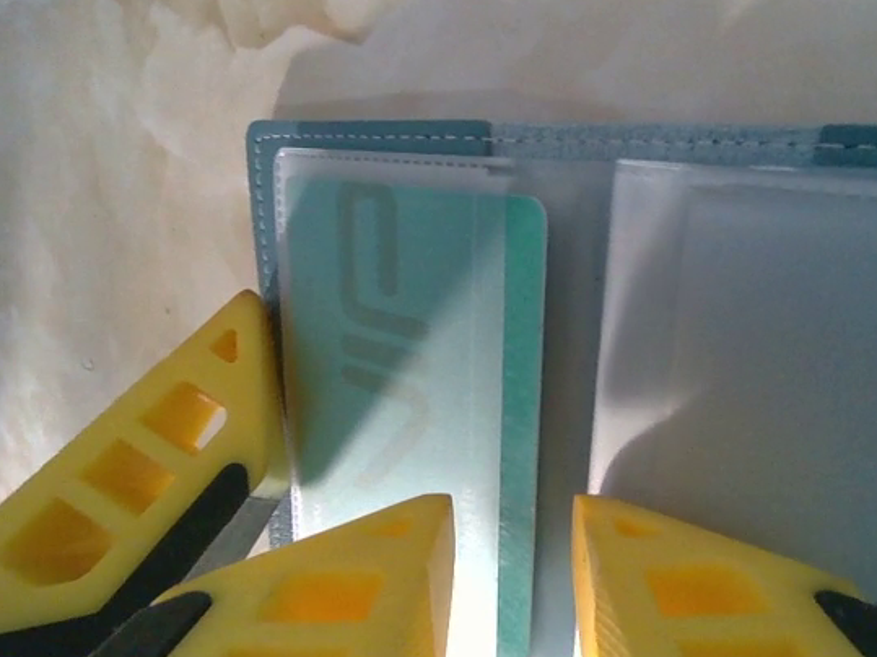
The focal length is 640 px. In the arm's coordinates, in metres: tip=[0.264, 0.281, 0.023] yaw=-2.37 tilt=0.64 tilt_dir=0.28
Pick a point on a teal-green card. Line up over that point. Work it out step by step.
Teal-green card: pixel (430, 358)
Spot straight below the gripper: (530, 514)
Offset right in the image ≈ -0.018 m
Offset up in the image ≈ 0.022 m
Image right, in the arm's axes = (cos(yaw), sin(yaw)) = (cos(-2.37), sin(-2.37)) = (-0.717, -0.697)
Image up, in the arm's axes = (-sin(yaw), cos(yaw)) = (0.697, -0.717)
Move = offset right × image right + offset up × image up = -0.018 × (-0.717, -0.697) + 0.022 × (0.697, -0.717) = (0.028, -0.003) m
Target = tip + move = (0.264, 0.281) + (0.028, -0.003) = (0.292, 0.278) m
Distance to move = √(0.028² + (-0.003)²) = 0.028 m
Lined up already (within 0.02 m)? 0.028 ≥ 0.02, so no
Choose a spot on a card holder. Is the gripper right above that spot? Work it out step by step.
Card holder: pixel (365, 142)
Spot straight below the gripper: (530, 514)
Offset right in the image ≈ -0.033 m
Offset up in the image ≈ 0.056 m
Image right, in the arm's axes = (cos(yaw), sin(yaw)) = (cos(-2.37), sin(-2.37)) = (-0.717, -0.697)
Image up, in the arm's axes = (-sin(yaw), cos(yaw)) = (0.697, -0.717)
Move = offset right × image right + offset up × image up = -0.033 × (-0.717, -0.697) + 0.056 × (0.697, -0.717) = (0.063, -0.017) m
Target = tip + move = (0.264, 0.281) + (0.063, -0.017) = (0.327, 0.264) m
Distance to move = √(0.063² + (-0.017)²) = 0.065 m
Lined up (within 0.02 m)? 0.065 ≥ 0.02, so no
